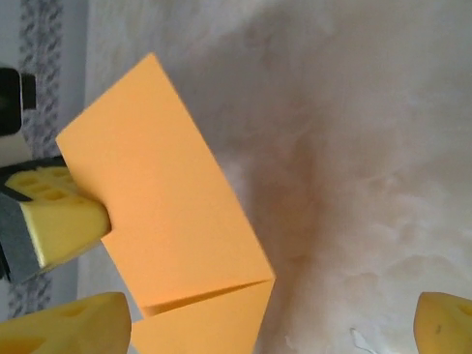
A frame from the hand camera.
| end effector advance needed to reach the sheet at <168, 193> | 7 cm. |
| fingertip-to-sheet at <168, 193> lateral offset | Left 4 cm. |
